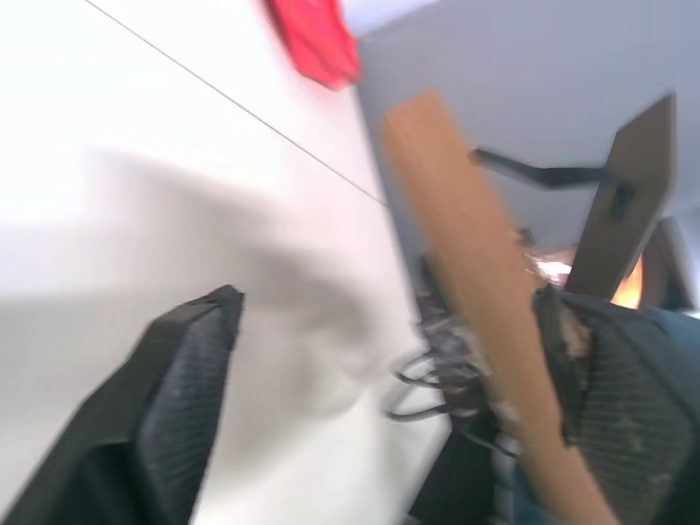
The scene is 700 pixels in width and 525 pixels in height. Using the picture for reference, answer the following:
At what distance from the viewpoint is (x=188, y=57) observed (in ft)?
0.94

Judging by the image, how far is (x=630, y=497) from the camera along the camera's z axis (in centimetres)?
6.7

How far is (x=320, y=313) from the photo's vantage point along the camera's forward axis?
0.35 metres

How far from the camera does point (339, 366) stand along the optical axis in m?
0.36

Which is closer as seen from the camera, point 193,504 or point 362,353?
point 193,504

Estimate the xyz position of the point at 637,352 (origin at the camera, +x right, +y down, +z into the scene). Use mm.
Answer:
(43, 14, 67)

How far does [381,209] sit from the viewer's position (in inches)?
23.78

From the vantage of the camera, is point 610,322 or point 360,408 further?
point 360,408

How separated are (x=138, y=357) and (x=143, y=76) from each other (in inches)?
8.49

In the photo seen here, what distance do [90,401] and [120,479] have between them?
11mm

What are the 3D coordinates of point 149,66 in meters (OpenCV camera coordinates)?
(-0.110, -0.108, 0.242)

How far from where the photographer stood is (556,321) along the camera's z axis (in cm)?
9.0

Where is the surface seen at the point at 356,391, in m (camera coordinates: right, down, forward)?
(0.006, 0.108, 0.372)

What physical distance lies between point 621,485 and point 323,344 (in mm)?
281

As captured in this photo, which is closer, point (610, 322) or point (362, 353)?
point (610, 322)

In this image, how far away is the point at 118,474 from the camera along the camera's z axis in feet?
0.20

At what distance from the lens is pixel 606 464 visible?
73mm

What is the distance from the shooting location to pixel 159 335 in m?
0.07

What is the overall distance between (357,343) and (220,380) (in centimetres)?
32.5

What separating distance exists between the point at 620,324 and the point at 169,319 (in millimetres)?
76

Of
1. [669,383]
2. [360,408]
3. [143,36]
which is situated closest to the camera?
[669,383]

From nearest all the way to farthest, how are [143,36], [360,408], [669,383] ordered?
[669,383] < [143,36] < [360,408]
